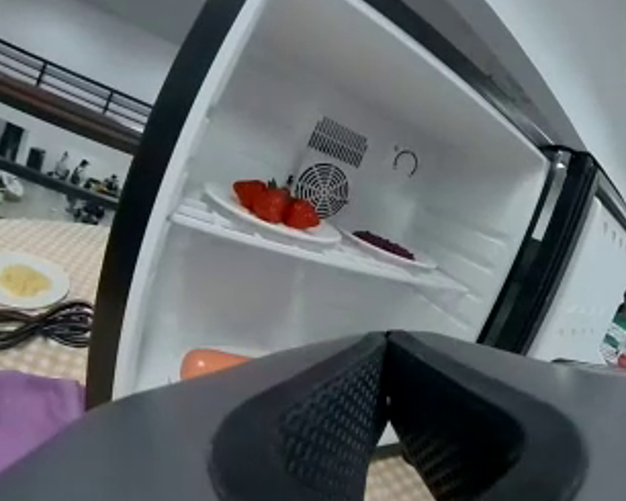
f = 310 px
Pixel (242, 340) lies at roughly 47.0 centimetres from the camera.
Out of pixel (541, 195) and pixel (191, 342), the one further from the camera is pixel (191, 342).
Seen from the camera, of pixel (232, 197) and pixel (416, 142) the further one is pixel (416, 142).
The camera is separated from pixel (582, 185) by 26.1 centimetres.
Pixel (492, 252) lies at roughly 35.1 centimetres from the camera.
